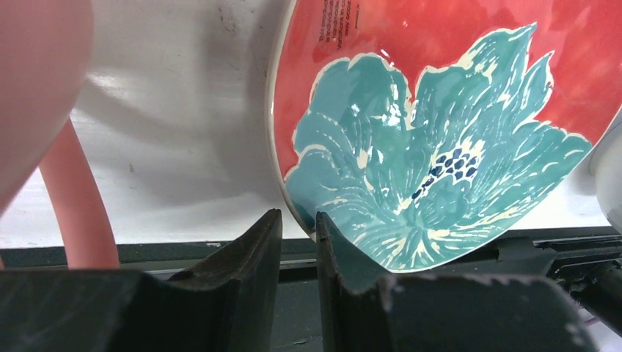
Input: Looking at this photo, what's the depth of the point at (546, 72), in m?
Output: Around 0.176 meters
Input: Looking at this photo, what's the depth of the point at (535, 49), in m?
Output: Around 0.165 meters
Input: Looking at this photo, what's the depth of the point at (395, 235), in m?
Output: Around 0.190 meters
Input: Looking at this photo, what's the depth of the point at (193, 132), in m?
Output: Around 0.138 meters
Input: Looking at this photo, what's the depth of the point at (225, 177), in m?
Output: Around 0.154 meters
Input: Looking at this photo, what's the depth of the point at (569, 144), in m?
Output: Around 0.199 meters
